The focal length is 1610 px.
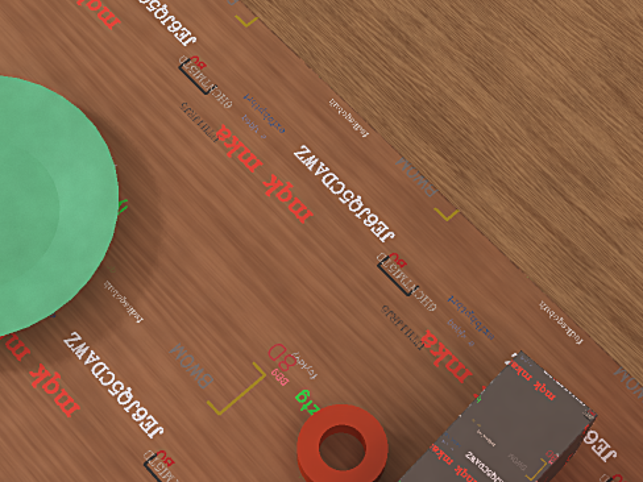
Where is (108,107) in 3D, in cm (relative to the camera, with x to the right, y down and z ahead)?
(-16.0, -10.1, 120.3)

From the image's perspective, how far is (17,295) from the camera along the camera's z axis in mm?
1131

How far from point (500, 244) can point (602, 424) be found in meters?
0.805

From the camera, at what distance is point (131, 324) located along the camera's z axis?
3.723 ft

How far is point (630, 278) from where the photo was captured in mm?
1894

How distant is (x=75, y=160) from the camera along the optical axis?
117.1 cm

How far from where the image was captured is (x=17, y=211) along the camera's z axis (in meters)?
1.163

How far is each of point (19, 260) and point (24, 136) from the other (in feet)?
0.322

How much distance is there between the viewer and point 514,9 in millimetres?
2035

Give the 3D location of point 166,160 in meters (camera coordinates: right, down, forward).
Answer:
(-0.115, -0.060, 1.186)

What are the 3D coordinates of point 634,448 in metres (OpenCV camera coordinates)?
(0.213, 0.142, 1.106)

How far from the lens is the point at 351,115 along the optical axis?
120.3 centimetres

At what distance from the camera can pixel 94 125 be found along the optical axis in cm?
117.1

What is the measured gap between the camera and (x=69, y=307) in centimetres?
113.9
